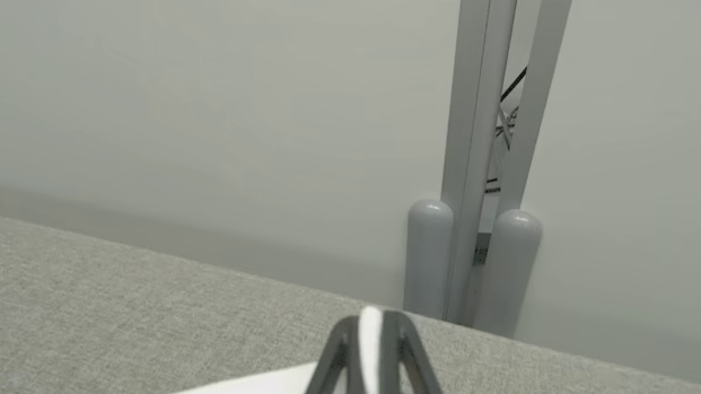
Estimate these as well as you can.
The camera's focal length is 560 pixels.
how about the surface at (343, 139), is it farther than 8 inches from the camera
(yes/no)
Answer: yes
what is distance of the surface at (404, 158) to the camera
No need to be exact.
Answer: 17 inches
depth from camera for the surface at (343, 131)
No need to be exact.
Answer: 18 inches
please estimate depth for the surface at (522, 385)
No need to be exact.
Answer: 7 inches
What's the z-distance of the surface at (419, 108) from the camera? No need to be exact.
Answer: 16 inches
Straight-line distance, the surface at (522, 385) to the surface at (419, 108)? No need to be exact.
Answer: 11 inches
